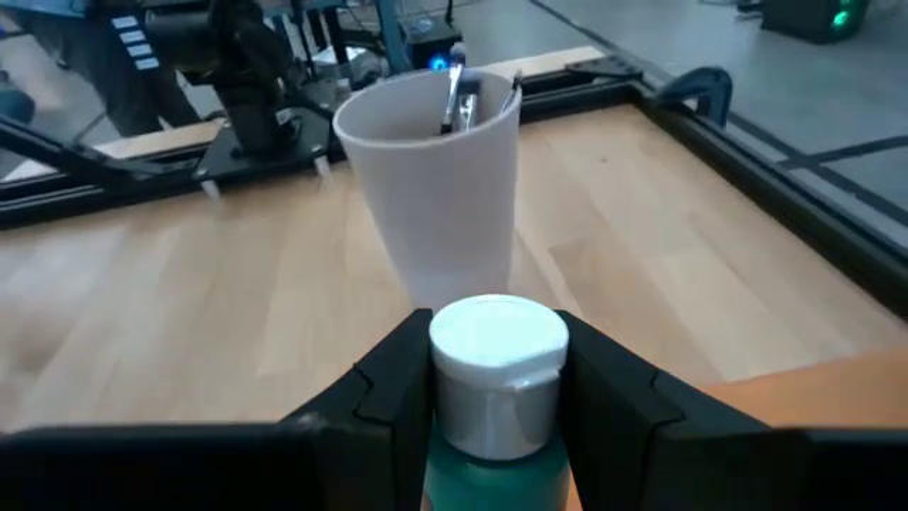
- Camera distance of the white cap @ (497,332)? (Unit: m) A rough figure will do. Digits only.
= 0.09
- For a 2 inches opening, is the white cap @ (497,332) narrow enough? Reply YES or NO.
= YES
